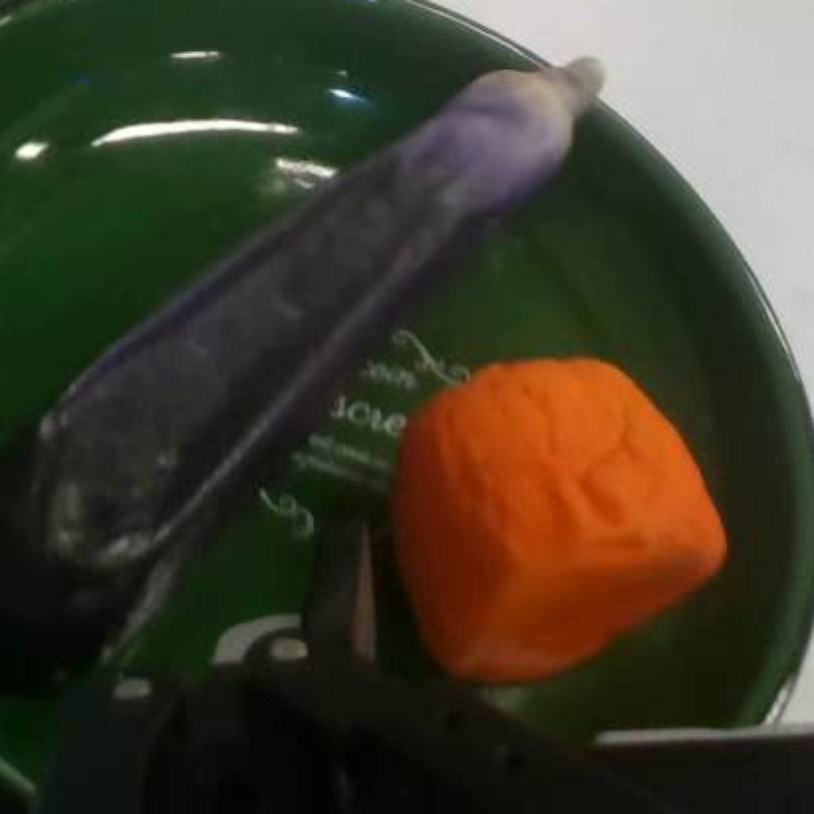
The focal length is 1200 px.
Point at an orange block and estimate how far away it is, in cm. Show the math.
Location: (554, 517)
Endpoints: (406, 587), (678, 431)
Size in the image = sqrt((678 - 406)^2 + (587 - 431)^2) = 314 px
Real size: about 6.3 cm
Depth = focal length * real size / size in the image = 1200 * 6.3 / 314 = 24.1 cm
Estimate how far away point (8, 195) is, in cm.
27.1
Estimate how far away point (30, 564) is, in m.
0.20
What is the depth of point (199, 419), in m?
0.23
